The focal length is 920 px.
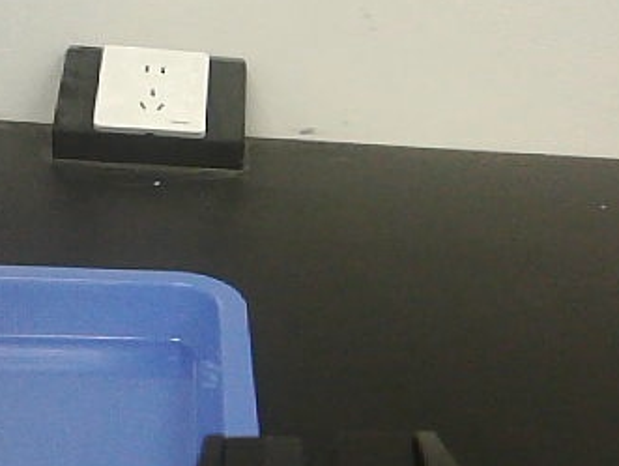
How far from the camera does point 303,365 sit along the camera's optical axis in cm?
48.3

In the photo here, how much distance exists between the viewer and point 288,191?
709mm

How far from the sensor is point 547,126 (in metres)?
0.847

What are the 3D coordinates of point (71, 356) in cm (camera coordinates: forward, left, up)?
(46.7, 11.9, -6.2)

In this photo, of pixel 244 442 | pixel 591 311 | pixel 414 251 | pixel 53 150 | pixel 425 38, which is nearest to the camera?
pixel 244 442

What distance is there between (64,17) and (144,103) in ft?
0.351

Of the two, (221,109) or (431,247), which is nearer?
(431,247)

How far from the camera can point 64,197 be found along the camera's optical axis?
0.657 metres

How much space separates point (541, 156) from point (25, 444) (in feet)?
1.886

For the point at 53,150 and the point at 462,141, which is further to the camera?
the point at 462,141

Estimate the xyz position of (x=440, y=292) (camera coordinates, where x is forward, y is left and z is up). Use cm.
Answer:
(57.6, -8.2, -3.7)

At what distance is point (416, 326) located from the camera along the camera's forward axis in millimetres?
534

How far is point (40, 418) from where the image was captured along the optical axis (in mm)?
421

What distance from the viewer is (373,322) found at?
1.751 ft

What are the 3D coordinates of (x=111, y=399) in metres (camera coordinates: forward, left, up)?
(0.440, 0.094, -0.079)

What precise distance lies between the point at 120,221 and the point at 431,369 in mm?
250

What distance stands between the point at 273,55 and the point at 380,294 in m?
0.310

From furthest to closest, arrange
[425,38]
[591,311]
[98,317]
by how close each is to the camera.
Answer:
[425,38] → [591,311] → [98,317]

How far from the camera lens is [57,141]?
28.41 inches

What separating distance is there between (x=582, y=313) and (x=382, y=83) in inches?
12.85

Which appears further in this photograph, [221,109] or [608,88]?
[608,88]

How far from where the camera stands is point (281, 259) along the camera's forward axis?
599 mm

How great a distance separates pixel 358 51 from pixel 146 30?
0.588 feet
